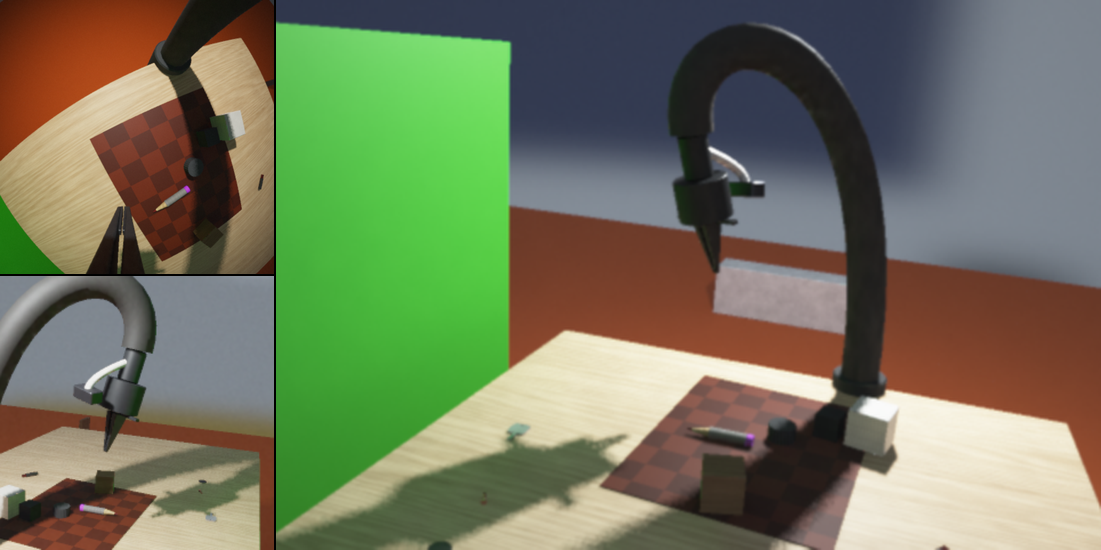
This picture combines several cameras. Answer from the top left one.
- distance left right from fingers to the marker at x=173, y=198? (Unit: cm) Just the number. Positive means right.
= 9.4
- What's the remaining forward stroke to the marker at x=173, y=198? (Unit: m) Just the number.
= 0.177
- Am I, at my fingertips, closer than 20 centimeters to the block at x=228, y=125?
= no
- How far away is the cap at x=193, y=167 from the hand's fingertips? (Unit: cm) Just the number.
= 23.8
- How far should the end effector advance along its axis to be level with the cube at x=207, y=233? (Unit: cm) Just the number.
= 13.6
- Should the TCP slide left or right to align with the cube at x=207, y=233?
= right
